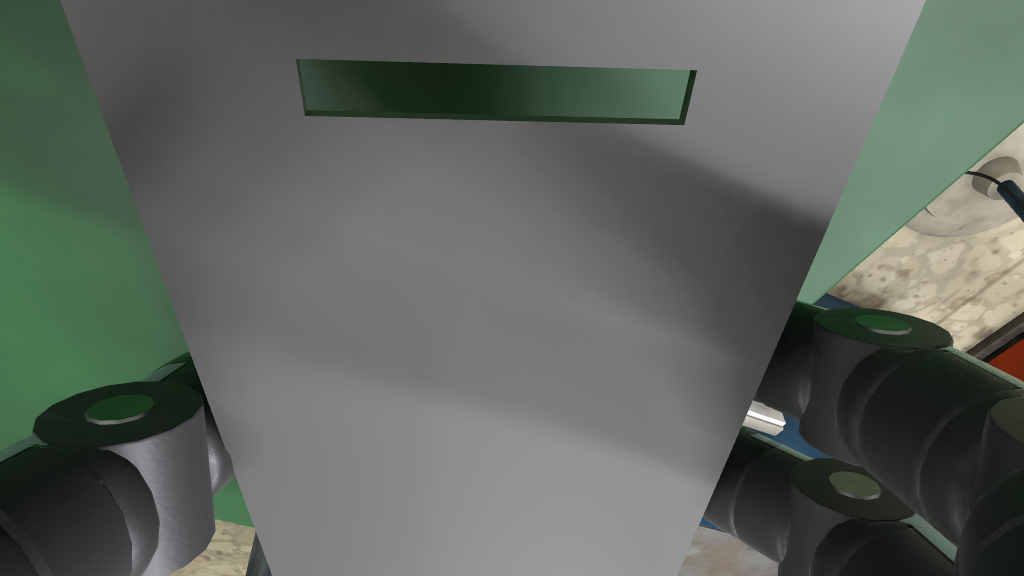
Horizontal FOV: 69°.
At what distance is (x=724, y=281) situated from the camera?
0.11m

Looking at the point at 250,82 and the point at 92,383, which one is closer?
the point at 250,82

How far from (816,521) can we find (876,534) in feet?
0.03

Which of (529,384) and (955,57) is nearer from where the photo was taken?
(529,384)

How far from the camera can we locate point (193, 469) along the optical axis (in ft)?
0.39

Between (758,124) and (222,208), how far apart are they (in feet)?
0.22

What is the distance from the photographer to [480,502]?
5.65 inches

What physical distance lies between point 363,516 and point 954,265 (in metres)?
1.70

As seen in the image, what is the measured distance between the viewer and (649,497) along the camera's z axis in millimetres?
145

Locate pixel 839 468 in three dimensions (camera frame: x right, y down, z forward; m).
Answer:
(0.061, 0.034, 0.140)

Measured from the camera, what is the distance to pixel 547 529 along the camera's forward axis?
152 mm

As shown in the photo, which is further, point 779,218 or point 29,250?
point 29,250

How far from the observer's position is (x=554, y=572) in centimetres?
16.5

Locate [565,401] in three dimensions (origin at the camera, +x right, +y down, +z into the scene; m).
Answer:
(0.009, 0.019, 0.123)

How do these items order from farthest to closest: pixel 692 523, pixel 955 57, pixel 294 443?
1. pixel 955 57
2. pixel 692 523
3. pixel 294 443

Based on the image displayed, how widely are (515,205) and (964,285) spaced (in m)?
1.78

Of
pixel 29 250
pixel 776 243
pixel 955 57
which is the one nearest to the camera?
pixel 776 243

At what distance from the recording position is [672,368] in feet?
0.39

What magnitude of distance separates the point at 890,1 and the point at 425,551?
129mm

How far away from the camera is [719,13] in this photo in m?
0.08

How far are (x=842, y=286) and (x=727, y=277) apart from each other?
5.328 feet

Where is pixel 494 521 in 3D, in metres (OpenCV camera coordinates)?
(-0.003, 0.046, 0.149)

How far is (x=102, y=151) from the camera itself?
0.614 feet
